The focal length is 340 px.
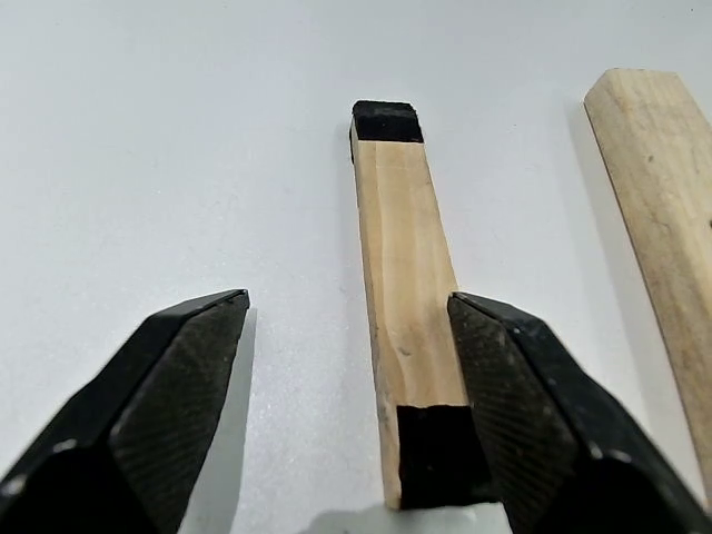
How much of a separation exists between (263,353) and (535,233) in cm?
10.9

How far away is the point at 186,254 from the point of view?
0.112m

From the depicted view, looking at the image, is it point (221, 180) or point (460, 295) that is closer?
point (460, 295)

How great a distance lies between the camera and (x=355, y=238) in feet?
0.403

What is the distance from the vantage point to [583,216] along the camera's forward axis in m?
0.138

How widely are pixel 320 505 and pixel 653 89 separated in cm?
21.2

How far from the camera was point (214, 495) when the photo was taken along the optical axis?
0.084m

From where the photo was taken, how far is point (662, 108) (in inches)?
5.67

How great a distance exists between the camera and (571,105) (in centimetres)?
17.3

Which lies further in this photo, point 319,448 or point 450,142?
point 450,142

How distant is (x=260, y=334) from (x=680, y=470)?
13.1 centimetres

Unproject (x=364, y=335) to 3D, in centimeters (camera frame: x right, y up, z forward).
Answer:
(0.3, -1.6, 10.7)

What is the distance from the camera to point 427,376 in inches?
3.52

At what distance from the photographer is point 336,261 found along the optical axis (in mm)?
116

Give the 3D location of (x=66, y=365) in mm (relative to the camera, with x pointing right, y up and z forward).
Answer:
(-81, -23, 94)

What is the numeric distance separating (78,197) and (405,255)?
0.115m

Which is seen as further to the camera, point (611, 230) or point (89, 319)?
point (611, 230)

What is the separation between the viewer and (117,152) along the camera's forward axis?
0.127 metres

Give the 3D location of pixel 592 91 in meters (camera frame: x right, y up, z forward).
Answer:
(0.115, 0.094, 0.164)

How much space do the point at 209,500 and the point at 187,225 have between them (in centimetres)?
8.4

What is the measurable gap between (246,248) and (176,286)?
0.025 m
